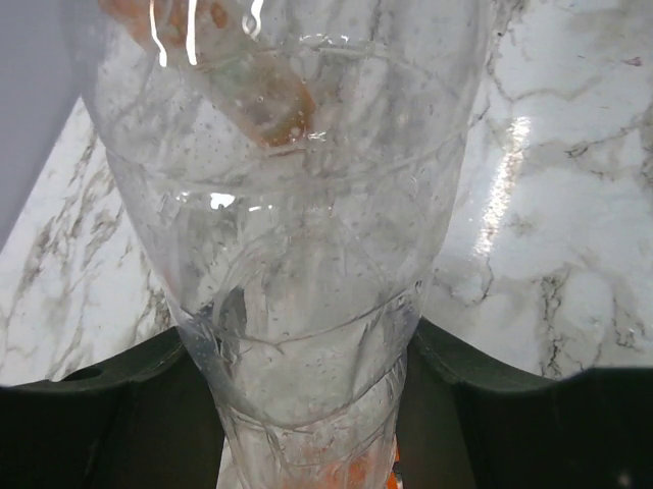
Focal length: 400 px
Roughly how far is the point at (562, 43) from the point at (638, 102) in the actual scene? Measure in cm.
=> About 6.8 centimeters.
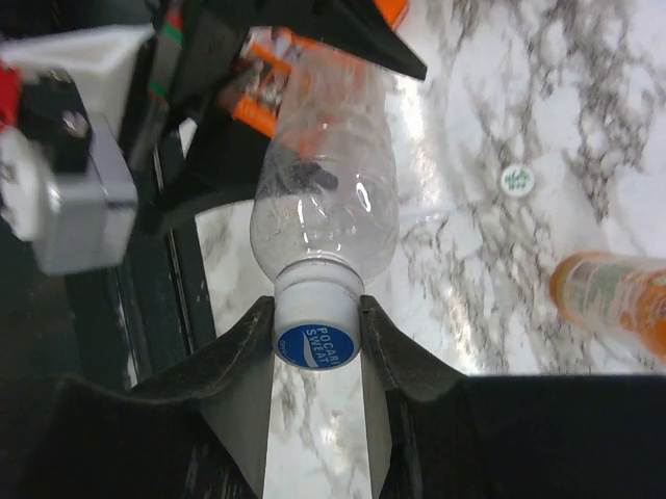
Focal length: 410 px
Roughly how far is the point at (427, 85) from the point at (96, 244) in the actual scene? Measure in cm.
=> About 33.7 centimeters.
